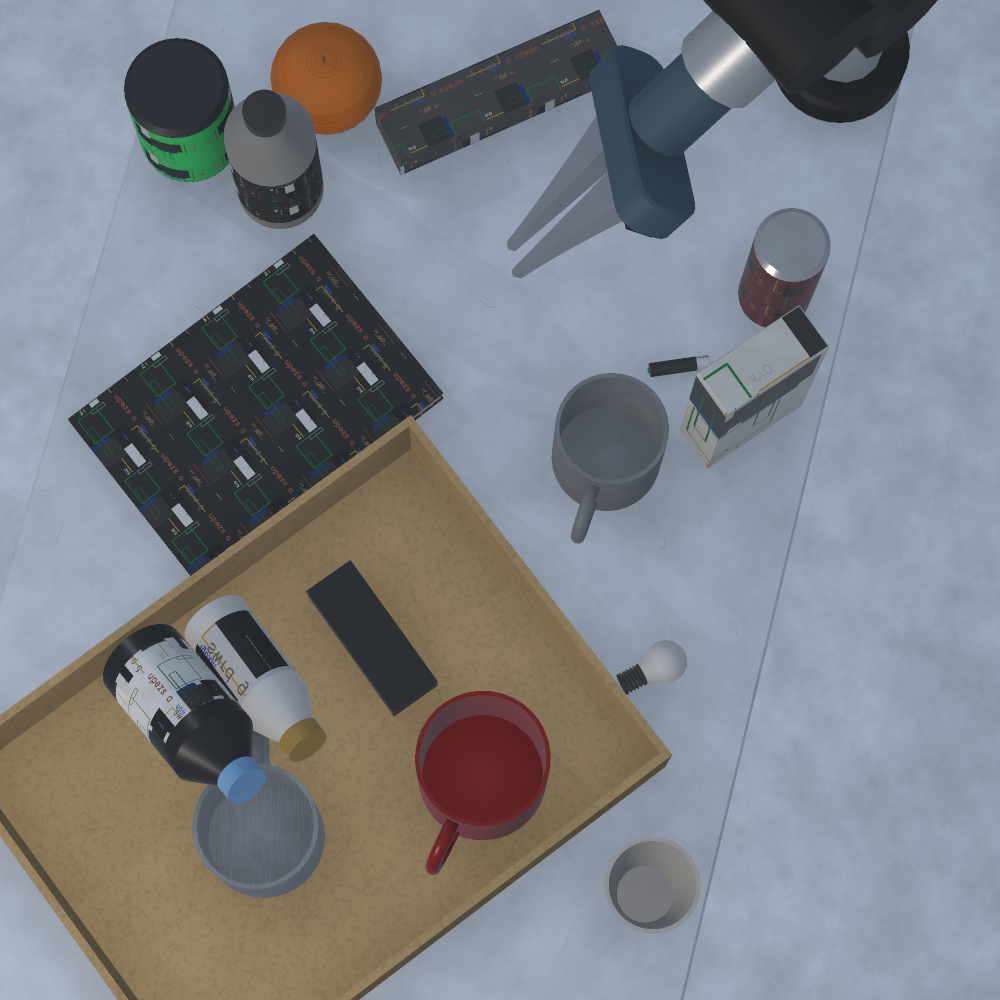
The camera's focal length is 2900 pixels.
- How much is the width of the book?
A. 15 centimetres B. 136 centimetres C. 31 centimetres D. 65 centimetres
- A
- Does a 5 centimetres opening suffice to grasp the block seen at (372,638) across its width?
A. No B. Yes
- B
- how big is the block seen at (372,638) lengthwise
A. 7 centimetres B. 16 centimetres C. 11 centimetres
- C
